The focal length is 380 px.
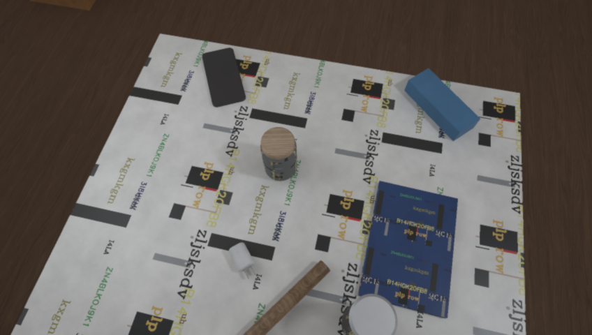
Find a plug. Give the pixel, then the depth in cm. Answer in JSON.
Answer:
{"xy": [241, 257], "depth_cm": 65.7}

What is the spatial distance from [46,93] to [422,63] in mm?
1826

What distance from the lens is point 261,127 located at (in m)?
0.79

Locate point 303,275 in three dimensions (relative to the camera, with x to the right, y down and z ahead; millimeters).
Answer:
(13, 186, 665)

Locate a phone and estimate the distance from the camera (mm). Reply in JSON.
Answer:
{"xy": [223, 77], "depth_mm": 839}

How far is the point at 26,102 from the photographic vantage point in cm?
182.4

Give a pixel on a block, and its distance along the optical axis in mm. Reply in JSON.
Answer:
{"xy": [441, 104], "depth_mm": 768}

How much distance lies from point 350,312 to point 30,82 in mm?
2021

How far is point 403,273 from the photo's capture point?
654 mm

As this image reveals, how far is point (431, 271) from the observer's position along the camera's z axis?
25.79 inches

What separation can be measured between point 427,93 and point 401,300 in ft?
1.34

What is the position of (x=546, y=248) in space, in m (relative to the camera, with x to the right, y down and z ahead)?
(0.973, 0.315, 1.491)

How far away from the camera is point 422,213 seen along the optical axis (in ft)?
2.29

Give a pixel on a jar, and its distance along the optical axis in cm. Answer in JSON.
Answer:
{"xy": [279, 153], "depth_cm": 64.8}

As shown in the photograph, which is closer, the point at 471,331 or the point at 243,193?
the point at 471,331

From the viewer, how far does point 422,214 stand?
69.8cm

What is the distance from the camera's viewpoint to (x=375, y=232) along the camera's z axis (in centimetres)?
68.6

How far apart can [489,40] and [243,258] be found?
1.85 metres

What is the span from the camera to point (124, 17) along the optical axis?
2050mm

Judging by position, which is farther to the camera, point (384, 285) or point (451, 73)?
point (451, 73)
